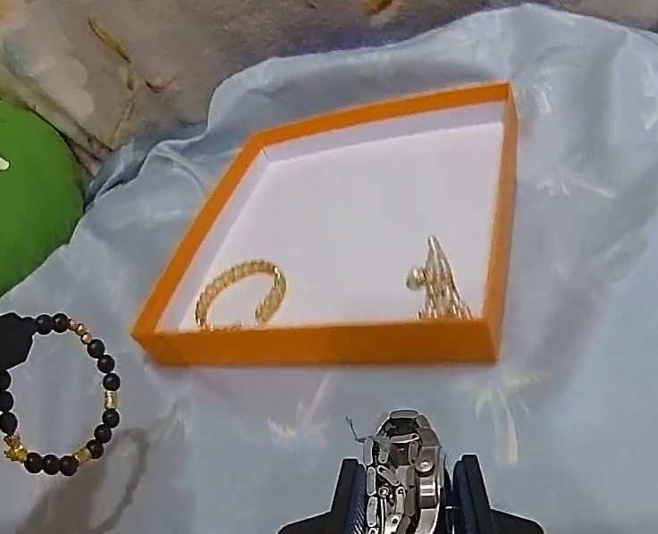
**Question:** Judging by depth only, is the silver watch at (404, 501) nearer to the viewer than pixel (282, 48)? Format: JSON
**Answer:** {"answer": true}

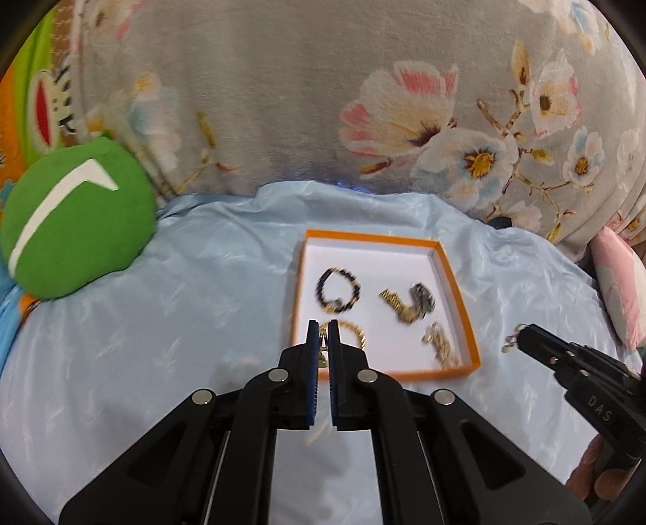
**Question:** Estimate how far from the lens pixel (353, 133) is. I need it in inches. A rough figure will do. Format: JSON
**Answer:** {"answer_in": 14}

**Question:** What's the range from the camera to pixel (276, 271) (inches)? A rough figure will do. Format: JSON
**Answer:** {"answer_in": 13}

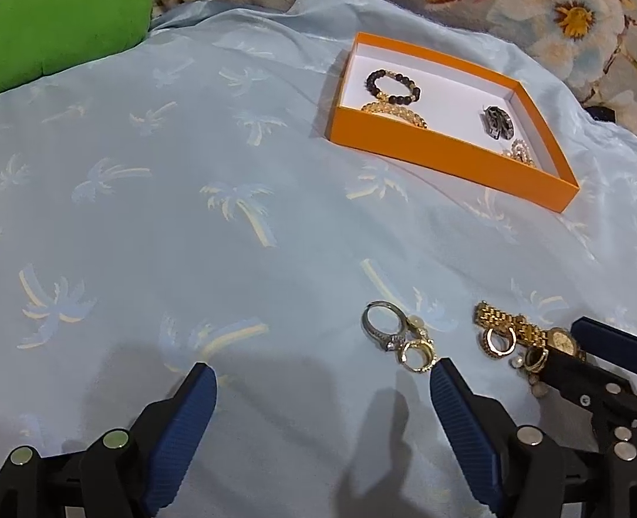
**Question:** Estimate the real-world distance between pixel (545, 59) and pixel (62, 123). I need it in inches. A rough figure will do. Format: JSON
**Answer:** {"answer_in": 24}

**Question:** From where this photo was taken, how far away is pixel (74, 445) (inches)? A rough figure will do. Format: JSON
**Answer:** {"answer_in": 4}

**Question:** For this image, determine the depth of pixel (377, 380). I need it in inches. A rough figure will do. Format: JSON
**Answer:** {"answer_in": 5}

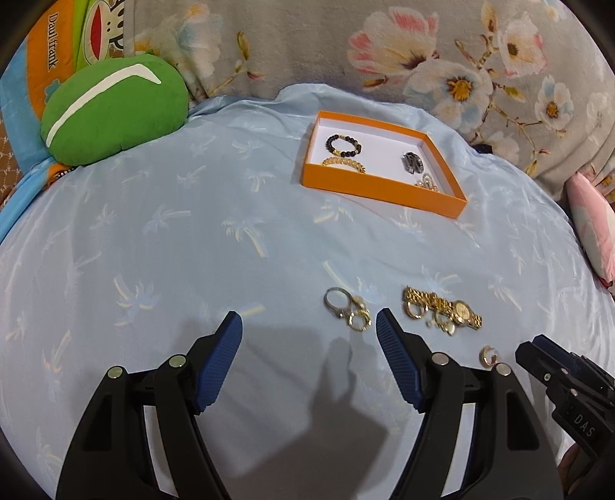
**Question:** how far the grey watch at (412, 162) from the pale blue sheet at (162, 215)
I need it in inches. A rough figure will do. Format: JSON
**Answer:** {"answer_in": 13}

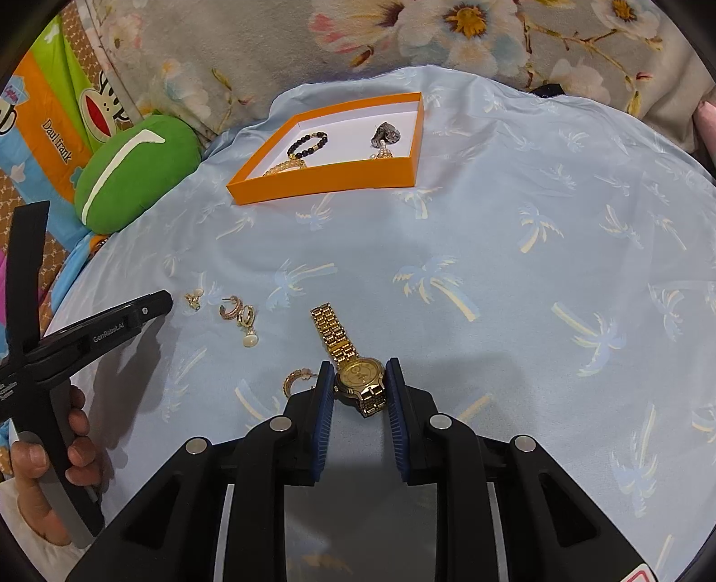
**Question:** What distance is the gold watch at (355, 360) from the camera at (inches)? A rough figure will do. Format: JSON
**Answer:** {"answer_in": 5}

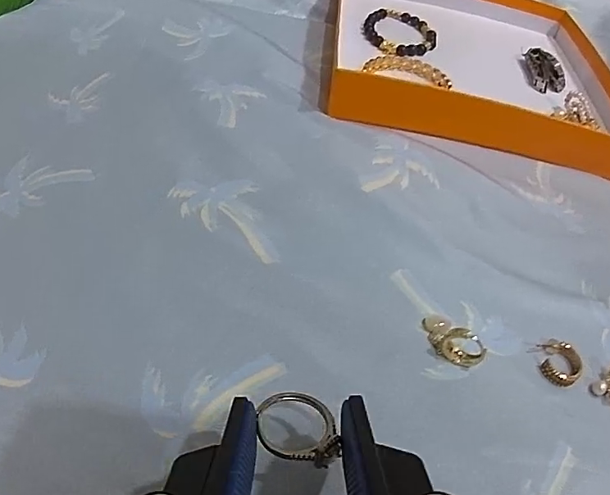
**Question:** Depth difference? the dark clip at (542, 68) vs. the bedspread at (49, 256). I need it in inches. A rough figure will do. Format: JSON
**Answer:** {"answer_in": 6}

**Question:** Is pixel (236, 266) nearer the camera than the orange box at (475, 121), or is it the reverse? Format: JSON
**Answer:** {"answer": "pixel (236, 266)"}

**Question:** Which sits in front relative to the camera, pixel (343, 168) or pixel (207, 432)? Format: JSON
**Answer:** {"answer": "pixel (207, 432)"}

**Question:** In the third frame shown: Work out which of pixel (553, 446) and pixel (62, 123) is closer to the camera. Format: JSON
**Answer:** {"answer": "pixel (553, 446)"}

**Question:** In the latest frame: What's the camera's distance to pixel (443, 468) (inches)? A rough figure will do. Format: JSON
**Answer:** {"answer_in": 5}

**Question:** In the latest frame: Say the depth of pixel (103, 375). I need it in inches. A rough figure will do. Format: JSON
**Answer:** {"answer_in": 6}

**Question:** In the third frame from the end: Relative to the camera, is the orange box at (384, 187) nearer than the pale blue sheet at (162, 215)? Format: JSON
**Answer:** {"answer": false}

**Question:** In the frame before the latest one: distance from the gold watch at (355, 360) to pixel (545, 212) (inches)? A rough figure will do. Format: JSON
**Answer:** {"answer_in": 7}

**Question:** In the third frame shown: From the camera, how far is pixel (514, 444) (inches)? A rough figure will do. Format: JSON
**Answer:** {"answer_in": 3}

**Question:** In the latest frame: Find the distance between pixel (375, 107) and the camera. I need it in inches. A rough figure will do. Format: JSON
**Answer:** {"answer_in": 10}

